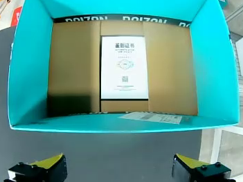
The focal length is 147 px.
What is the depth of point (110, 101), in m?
0.35
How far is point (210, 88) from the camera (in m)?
0.28
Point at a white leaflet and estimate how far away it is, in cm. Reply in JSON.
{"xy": [123, 66], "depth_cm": 34.7}
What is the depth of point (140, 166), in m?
0.35
